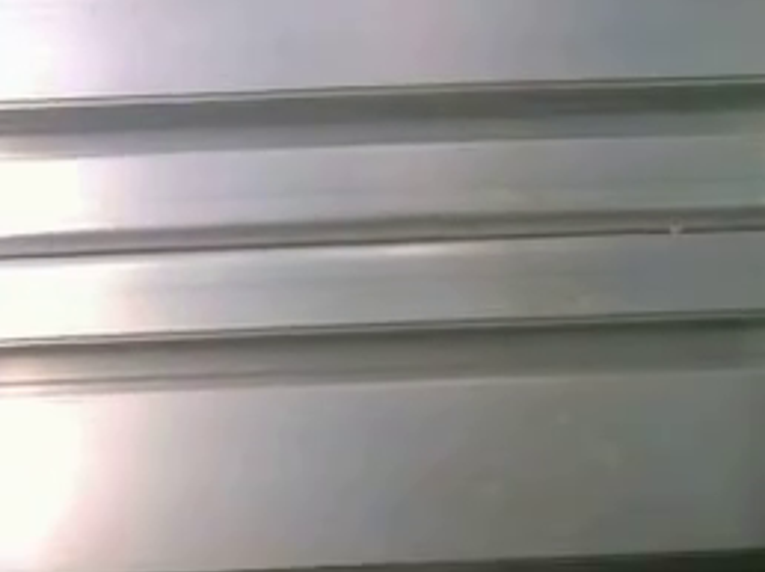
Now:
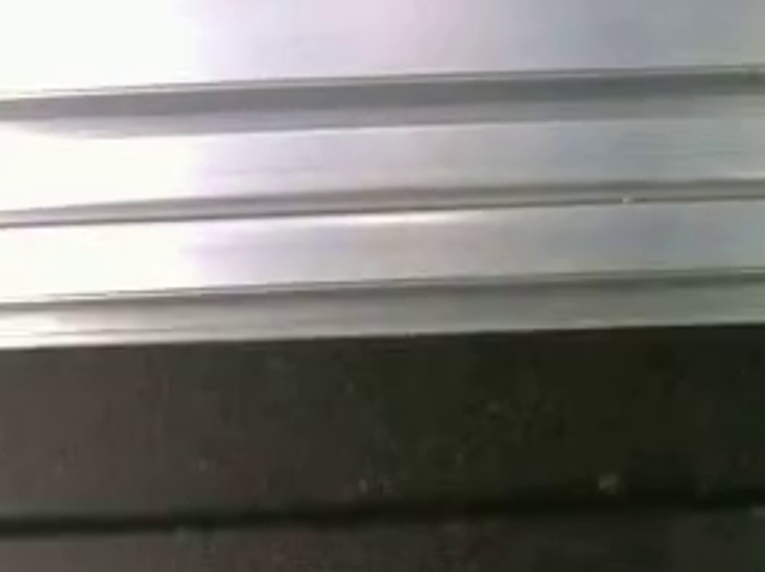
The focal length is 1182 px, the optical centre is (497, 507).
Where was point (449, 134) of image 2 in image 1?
[466, 153]
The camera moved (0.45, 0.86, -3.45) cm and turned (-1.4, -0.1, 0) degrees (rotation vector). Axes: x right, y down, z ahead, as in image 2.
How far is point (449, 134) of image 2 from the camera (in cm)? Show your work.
In image 1: (466, 153)
Lens distortion: small
Without the rotation = (466, 153) rotated by (1.4, 0.1, 0) degrees = (468, 121)
Parallax in x = 468 - 449 = 19 px
Pixels from centre = 468 - 497 = -29 px
Depth = (focal length * move right - pixels from centre * move ahead) / parallax = (1182 * 0.45 - (-29) * (-3.45)) / 19 = (531.9 - 100.05) / 19 = 431.85 / 19 = 22.7 cm
